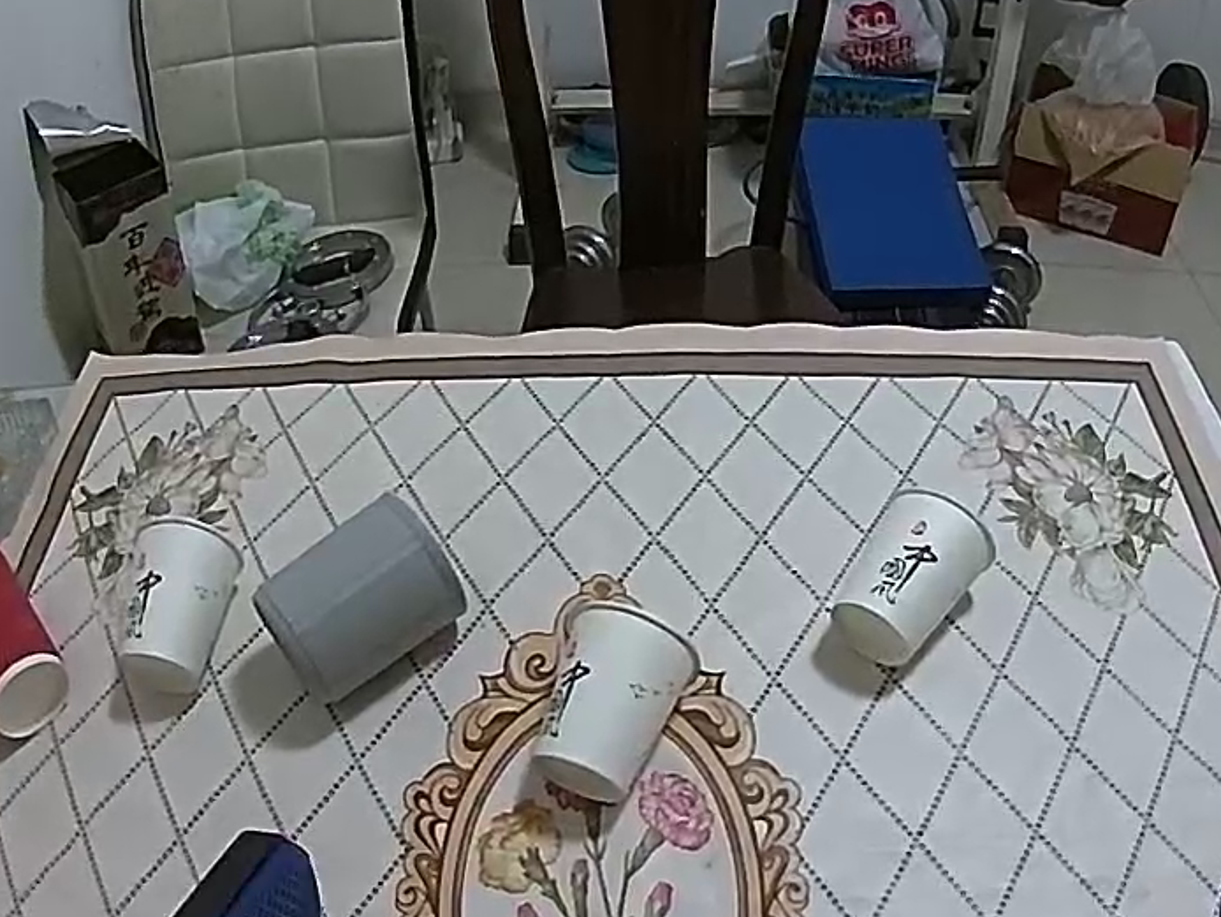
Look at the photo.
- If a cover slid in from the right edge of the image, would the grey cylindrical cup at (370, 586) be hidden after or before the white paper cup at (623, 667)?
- After
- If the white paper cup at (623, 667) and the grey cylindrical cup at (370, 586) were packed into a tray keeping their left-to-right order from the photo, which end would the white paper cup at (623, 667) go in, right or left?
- Right
